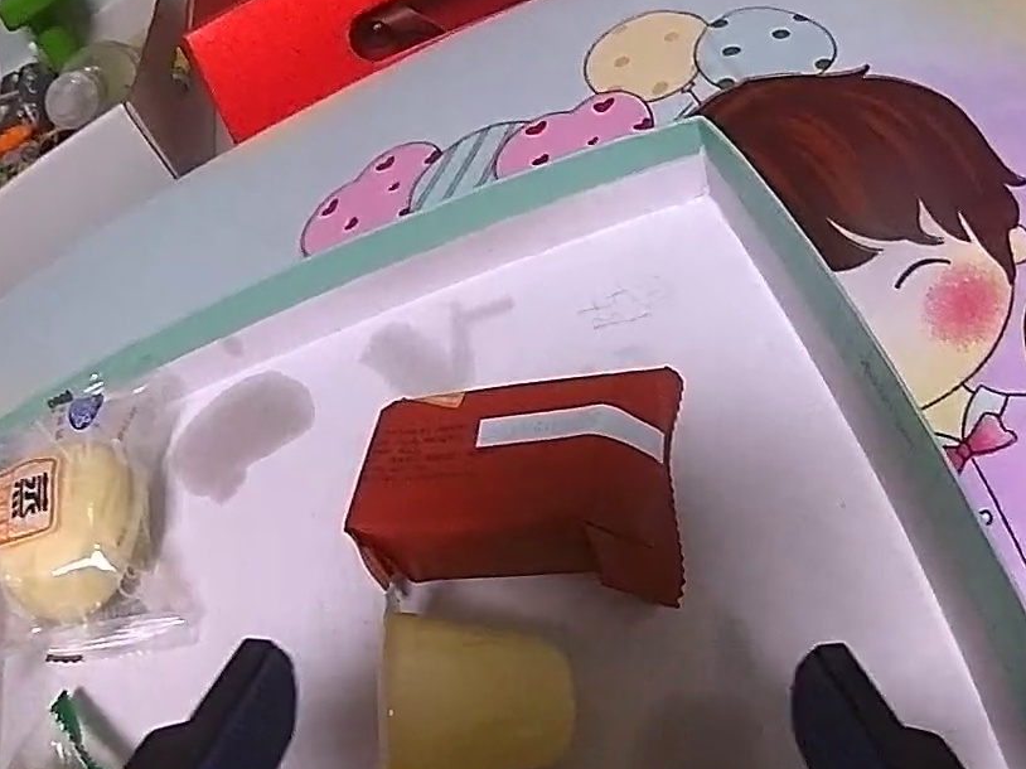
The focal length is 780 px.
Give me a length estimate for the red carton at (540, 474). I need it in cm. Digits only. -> 7.5
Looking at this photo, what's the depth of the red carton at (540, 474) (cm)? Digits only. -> 17.2
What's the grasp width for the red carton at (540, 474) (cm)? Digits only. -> 4.5
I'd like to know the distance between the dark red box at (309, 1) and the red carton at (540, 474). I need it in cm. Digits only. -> 36.8
